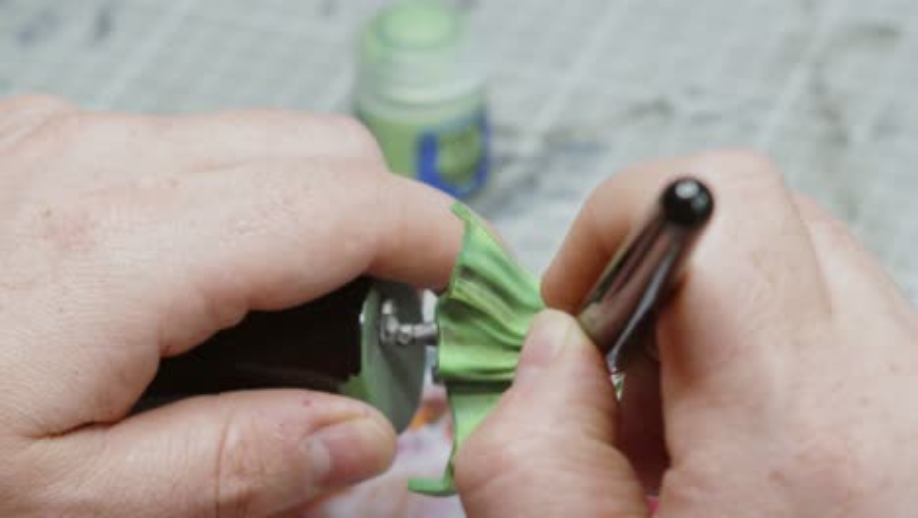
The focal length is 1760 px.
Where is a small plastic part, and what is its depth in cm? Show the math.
Position in the image: (479, 332)
Endpoints: (452, 493), (495, 238)
Apparent size = √((495 − 452)² + (493 − 238)²) = 259 px
Real size ≈ 4.6 cm
Distance = focal length × real size ÷ apparent size = 1760 × 4.6 ÷ 259 = 31.3 cm
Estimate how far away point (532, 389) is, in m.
0.284
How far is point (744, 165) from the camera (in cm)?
27.8
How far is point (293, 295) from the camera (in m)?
0.325
